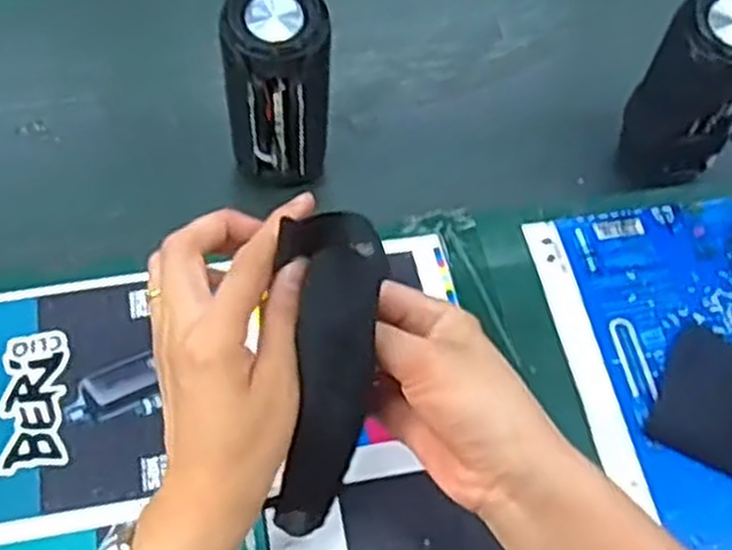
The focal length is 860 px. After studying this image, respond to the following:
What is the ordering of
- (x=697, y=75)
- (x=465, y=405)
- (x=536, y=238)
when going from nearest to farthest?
(x=465, y=405), (x=697, y=75), (x=536, y=238)

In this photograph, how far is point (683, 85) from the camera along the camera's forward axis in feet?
1.743

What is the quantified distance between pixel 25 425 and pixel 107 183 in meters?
0.180

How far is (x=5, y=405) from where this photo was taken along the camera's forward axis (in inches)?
19.55

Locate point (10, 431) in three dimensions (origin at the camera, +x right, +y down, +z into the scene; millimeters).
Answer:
(-205, 90, 491)

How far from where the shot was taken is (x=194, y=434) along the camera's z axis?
385mm

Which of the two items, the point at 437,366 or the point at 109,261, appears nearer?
the point at 437,366

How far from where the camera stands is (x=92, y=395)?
1.658 ft

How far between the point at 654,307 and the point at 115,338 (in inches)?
13.34

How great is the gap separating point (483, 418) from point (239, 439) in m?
0.109

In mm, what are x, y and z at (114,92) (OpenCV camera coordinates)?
(-186, -135, 636)

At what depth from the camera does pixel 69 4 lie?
2.205 ft

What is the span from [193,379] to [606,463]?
0.253m

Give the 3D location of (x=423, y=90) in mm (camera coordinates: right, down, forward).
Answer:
(43, -138, 649)

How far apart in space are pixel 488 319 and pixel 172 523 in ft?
0.801

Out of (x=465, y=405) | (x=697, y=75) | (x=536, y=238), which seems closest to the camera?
(x=465, y=405)

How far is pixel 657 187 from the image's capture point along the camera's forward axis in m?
0.610

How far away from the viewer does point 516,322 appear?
0.543 m

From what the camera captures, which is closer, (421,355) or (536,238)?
(421,355)

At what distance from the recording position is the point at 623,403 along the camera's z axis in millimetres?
518

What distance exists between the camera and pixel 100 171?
1.954ft

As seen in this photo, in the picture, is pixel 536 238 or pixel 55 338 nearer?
pixel 55 338

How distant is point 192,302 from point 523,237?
0.258 m
